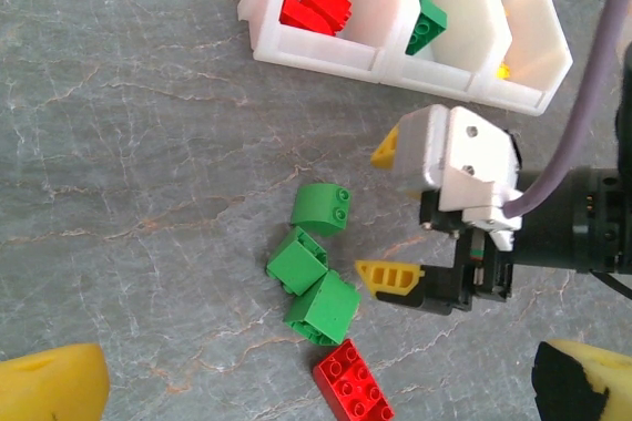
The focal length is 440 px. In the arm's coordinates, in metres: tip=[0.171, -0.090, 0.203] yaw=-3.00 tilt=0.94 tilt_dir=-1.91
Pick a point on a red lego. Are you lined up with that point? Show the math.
Red lego: at (345, 381)
Going straight down, the gripper lands at: (143, 361)
Gap right in the image ~ 0.126 m
Gap up in the image ~ -0.014 m
Image right, in the arm's axes = (cos(yaw), sin(yaw)) = (cos(-3.00), sin(-3.00)) = (-0.990, -0.141)
Image up, in the arm's axes = (-sin(yaw), cos(yaw)) = (0.141, -0.990)
Move = gap right * image right + gap up * image up = 0.126 * (-0.990, -0.141) + (-0.014) * (0.141, -0.990) = (-0.127, -0.004) m
New position = tip + move = (0.171, -0.090) + (-0.127, -0.004) = (0.044, -0.094) m
Length of the move = sqrt((-0.127)**2 + (-0.004)**2) = 0.127 m
Lined up (within 0.02 m)? 0.127 >= 0.02, so no
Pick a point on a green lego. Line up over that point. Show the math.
Green lego: at (320, 315)
Going straight down, the gripper lands at: (143, 361)
Gap right in the image ~ 0.102 m
Gap up in the image ~ 0.028 m
Image right, in the arm's axes = (cos(yaw), sin(yaw)) = (cos(-3.00), sin(-3.00)) = (-0.990, -0.141)
Image up, in the arm's axes = (-sin(yaw), cos(yaw)) = (0.141, -0.990)
Move = gap right * image right + gap up * image up = 0.102 * (-0.990, -0.141) + 0.028 * (0.141, -0.990) = (-0.097, -0.042) m
New position = tip + move = (0.171, -0.090) + (-0.097, -0.042) = (0.074, -0.132) m
Length of the move = sqrt((-0.097)**2 + (-0.042)**2) = 0.106 m
Lined up before moving (within 0.02 m)? 0.106 >= 0.02, so no
